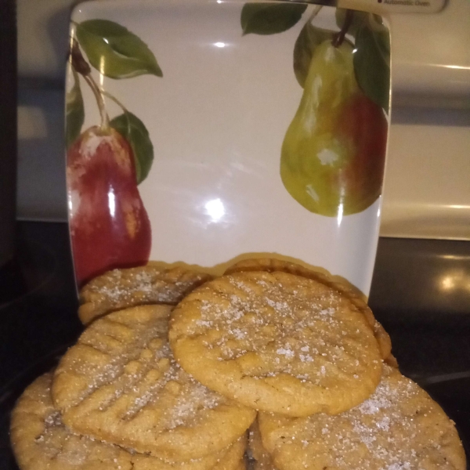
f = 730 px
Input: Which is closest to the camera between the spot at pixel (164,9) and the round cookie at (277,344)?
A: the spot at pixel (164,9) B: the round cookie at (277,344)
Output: B
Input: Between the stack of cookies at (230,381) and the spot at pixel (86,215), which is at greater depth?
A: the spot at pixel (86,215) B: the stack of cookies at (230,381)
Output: A
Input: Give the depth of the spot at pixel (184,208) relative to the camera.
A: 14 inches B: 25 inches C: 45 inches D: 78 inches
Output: A
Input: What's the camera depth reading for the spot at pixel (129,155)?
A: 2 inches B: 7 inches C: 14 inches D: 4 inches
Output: C
